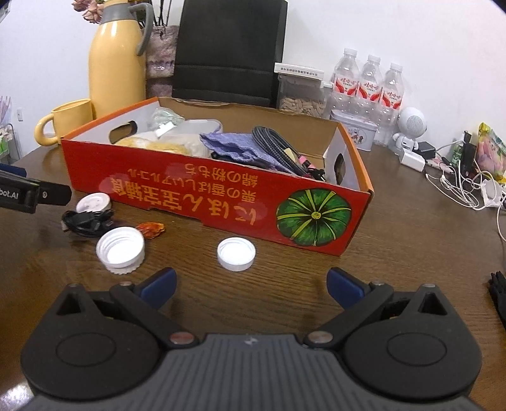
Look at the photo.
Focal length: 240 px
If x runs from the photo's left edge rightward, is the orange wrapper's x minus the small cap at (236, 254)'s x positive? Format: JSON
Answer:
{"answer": "no"}
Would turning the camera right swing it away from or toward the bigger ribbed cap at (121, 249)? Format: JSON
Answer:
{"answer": "away from"}
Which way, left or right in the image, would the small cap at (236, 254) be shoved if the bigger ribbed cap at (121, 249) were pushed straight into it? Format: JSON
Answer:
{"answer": "right"}
